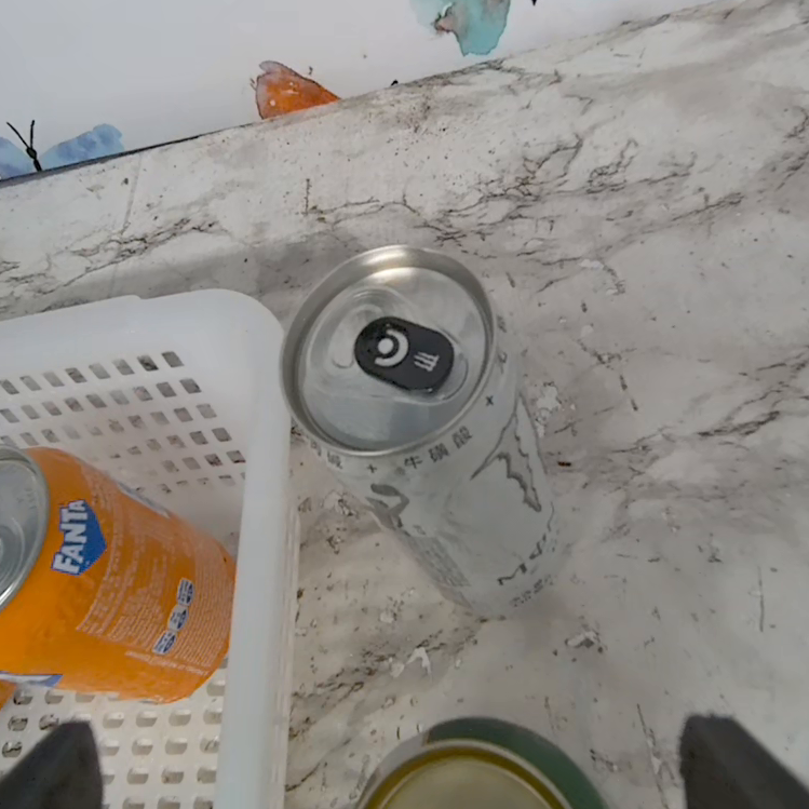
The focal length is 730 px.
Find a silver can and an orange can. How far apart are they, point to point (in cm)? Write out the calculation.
Silver can: pixel (401, 366), depth ≈ 17.0 cm
Orange can: pixel (62, 582), depth ≈ 20.9 cm
Difference across the image ≈ 11.3 cm
Depth difference = 20.9 − 17.0 = 3.9 cm
Total distance = √(difference across the image² + depth difference²) = √(11.3² + 3.9²) = 12.0 cm
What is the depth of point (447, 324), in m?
0.173
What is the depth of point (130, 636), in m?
0.236
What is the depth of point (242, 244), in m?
0.409
